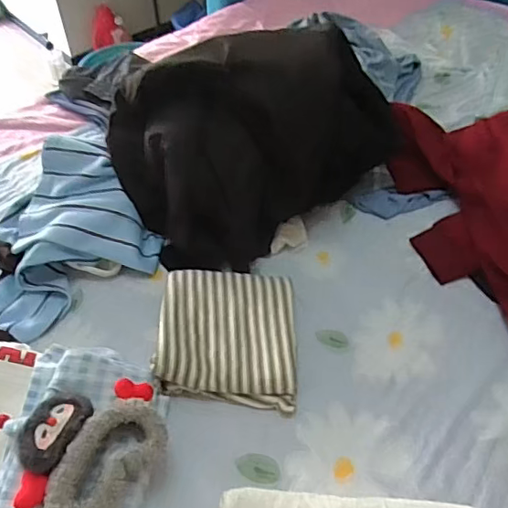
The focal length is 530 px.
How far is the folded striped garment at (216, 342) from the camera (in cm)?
76.5
